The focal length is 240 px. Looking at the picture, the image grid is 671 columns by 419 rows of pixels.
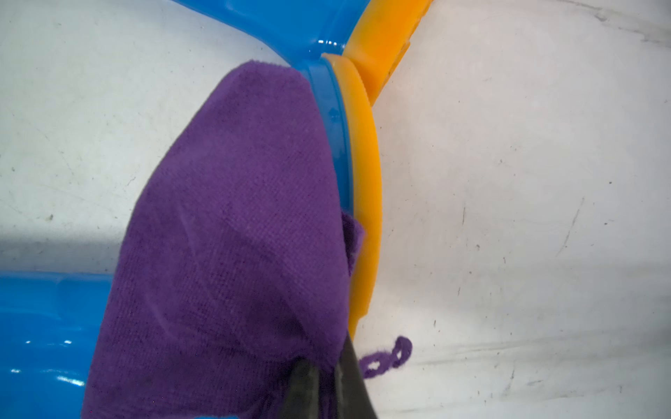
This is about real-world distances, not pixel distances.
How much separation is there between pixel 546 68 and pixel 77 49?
380mm

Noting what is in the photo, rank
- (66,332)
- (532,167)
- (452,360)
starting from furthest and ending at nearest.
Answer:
1. (532,167)
2. (452,360)
3. (66,332)

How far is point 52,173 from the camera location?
14.3cm

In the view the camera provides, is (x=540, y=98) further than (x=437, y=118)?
Yes

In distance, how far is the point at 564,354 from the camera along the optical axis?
0.20 m

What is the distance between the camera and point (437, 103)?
199mm

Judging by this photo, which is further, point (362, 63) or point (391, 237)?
point (391, 237)

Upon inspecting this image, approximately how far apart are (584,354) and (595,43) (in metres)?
0.28

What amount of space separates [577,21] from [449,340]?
320 millimetres

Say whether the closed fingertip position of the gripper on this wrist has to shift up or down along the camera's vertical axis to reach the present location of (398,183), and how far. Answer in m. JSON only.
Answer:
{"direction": "up", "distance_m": 0.070}

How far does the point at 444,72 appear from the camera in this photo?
0.20 m

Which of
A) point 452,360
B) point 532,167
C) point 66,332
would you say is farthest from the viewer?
point 532,167

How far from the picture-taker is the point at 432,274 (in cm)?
18.7

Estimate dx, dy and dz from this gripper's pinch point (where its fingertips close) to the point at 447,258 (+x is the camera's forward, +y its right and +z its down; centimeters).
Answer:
(9.6, 9.7, -1.3)

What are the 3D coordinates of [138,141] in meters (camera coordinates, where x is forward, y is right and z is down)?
(0.153, -0.124, -0.041)

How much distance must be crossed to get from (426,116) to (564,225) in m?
0.16

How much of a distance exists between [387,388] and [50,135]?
27.4cm

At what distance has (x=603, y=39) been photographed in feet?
0.79

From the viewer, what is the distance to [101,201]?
14.7cm

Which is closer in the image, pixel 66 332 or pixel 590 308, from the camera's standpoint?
pixel 66 332

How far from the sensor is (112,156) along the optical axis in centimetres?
15.0

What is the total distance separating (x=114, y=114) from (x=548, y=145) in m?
0.35

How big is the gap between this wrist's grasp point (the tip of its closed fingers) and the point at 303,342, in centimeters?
1.8

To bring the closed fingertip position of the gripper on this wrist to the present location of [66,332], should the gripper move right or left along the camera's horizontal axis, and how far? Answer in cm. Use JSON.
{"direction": "left", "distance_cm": 14.8}

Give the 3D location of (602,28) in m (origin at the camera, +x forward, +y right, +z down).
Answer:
(0.243, 0.285, -0.175)

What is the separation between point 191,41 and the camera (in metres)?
0.16

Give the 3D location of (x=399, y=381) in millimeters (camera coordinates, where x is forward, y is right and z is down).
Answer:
(176, 54, 121)
